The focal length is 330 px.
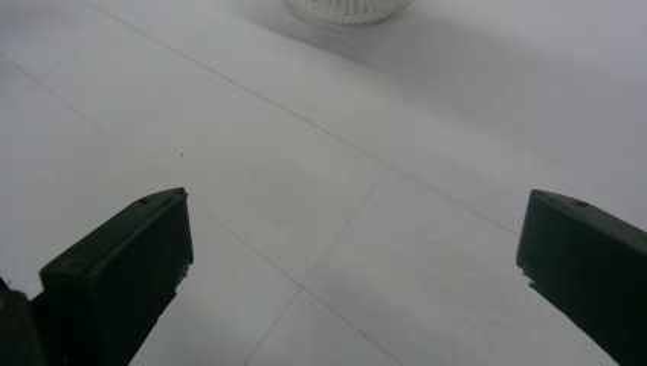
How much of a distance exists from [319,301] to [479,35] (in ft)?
0.755

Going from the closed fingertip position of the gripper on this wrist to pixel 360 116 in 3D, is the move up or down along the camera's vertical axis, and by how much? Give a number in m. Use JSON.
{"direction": "up", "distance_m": 0.053}

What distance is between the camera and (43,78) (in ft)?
0.965

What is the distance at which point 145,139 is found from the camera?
0.248 meters

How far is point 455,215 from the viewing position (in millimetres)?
195

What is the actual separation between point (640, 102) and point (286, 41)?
25.4 centimetres

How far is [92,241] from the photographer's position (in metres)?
0.064

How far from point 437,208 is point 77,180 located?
0.821ft

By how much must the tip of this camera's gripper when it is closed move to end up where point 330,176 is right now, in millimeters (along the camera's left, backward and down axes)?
(4, -103, -11)

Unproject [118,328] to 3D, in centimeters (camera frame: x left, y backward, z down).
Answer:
(3.8, -6.1, 2.7)

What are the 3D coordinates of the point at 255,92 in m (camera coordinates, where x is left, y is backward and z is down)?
(0.052, -0.256, -0.070)

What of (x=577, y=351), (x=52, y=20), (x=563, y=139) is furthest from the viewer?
(x=52, y=20)

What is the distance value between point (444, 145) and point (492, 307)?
10.0 cm

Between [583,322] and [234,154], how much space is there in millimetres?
206

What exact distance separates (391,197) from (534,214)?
12.1cm

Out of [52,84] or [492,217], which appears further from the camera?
[52,84]

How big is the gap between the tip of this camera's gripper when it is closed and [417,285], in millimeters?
94

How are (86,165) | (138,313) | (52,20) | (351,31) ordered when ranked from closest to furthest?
(138,313) → (86,165) → (351,31) → (52,20)

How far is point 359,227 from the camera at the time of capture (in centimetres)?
19.8

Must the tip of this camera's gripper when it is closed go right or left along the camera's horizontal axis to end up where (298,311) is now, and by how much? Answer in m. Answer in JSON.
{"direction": "left", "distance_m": 0.022}

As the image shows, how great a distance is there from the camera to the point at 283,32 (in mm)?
283

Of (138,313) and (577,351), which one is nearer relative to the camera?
(138,313)

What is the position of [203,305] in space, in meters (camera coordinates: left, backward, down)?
(0.068, -0.188, 0.070)

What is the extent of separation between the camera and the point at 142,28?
0.311m

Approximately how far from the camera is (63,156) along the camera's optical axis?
0.822 feet

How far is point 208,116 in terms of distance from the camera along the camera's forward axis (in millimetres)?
251

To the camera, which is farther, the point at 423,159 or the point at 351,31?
the point at 351,31
